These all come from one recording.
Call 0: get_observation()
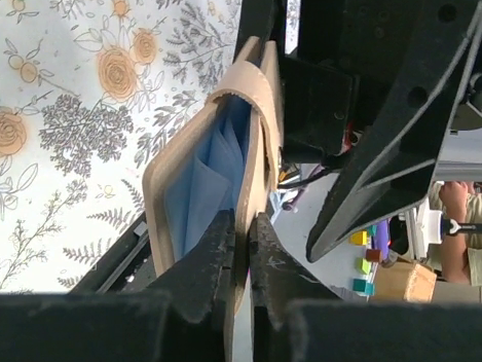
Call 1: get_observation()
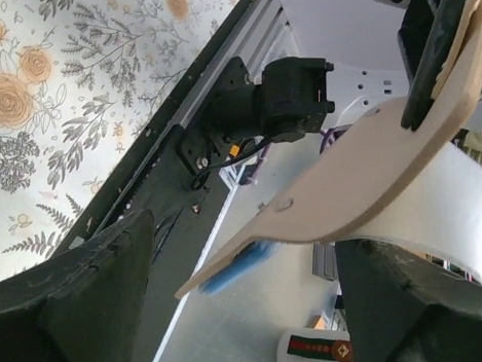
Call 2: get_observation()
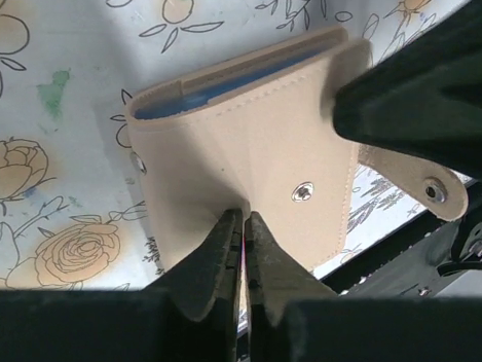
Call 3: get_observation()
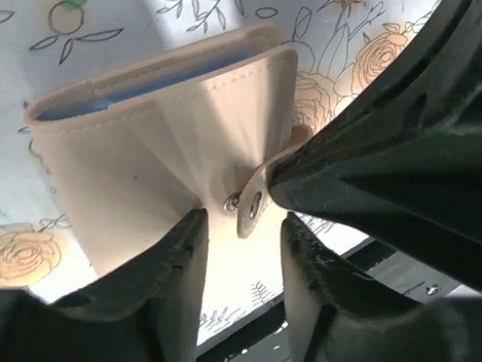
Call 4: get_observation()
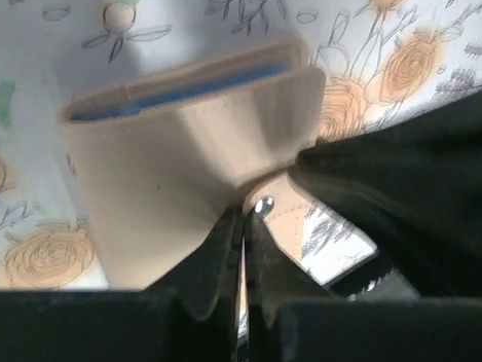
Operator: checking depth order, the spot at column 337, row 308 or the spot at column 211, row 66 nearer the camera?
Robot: spot at column 337, row 308
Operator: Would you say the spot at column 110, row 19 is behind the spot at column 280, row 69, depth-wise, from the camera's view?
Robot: nope
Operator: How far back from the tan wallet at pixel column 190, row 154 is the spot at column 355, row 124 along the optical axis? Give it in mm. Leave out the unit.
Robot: 51
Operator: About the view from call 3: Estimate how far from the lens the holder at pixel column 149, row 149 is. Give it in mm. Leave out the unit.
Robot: 122
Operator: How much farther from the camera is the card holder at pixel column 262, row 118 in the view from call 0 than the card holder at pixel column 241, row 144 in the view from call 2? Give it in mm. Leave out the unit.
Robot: 28
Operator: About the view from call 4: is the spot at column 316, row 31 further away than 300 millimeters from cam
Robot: nope
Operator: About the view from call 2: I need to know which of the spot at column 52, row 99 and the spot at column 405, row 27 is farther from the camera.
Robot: spot at column 405, row 27
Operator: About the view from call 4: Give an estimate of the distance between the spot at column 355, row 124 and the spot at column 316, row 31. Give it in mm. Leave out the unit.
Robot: 50
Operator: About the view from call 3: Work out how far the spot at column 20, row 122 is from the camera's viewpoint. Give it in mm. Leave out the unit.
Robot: 117
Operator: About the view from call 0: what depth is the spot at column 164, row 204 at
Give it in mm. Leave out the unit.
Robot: 136
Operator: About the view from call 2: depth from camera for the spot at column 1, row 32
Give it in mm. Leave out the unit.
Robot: 90
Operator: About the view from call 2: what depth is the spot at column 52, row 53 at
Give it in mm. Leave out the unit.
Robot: 98
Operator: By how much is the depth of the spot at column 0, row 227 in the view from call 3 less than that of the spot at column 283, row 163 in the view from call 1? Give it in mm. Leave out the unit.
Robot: 576
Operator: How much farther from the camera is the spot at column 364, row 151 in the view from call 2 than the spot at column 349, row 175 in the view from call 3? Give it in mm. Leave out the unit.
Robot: 43
